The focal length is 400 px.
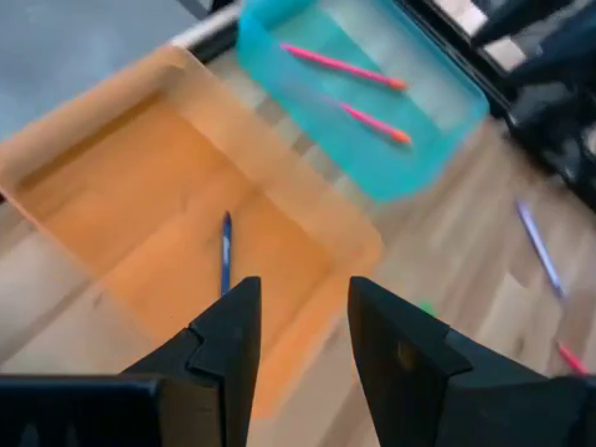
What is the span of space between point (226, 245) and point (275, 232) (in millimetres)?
52

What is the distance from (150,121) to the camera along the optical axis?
0.377 meters

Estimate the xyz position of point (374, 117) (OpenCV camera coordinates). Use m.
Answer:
(0.093, -0.130, 0.501)

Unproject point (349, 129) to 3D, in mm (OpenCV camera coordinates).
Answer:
(51, -94, 409)

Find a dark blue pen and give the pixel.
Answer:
(226,252)

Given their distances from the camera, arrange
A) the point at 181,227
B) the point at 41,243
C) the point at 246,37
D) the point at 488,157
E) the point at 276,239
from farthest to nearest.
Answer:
the point at 488,157, the point at 246,37, the point at 276,239, the point at 181,227, the point at 41,243

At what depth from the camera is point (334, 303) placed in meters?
0.388

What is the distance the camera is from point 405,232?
0.453 m

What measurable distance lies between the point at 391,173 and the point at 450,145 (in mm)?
108

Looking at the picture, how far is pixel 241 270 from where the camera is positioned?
0.363 meters

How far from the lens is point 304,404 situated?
1.123 feet

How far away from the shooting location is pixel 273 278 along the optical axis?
0.372 metres

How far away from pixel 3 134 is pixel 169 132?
1107 millimetres

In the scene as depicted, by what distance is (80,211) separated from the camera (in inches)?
12.72

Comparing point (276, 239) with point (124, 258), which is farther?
point (276, 239)

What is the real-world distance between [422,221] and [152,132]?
1.010 feet

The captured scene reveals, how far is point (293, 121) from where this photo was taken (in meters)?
0.448

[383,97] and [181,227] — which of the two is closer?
[181,227]
